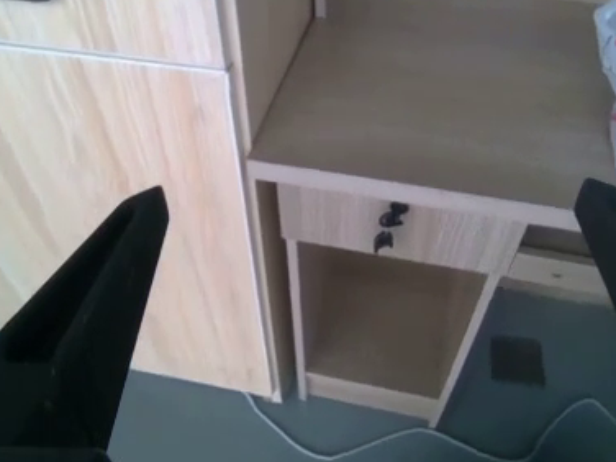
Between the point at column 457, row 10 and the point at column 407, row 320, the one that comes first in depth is the point at column 457, row 10.
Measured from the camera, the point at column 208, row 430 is 1.010 m away.
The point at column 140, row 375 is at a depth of 1.073 m.
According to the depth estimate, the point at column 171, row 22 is 0.458 m from the camera.
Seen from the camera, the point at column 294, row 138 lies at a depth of 0.579 m.
